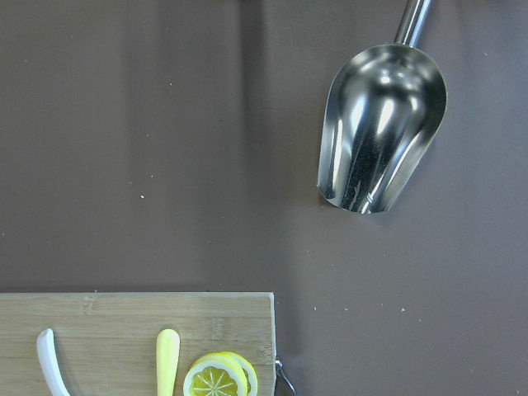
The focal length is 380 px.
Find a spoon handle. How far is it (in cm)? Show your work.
Location: (415, 12)
Endpoints: (401, 17), (423, 24)
Span in pixels = √((423 − 401)² + (24 − 17)²) = 23 px
Real span ≈ 1.8 cm
Distance from the camera = focal length × real span / span in pixels = 380 × 1.8 / 23 = 29.7 cm
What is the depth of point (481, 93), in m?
0.35
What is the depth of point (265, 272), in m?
0.37
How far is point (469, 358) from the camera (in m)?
0.35
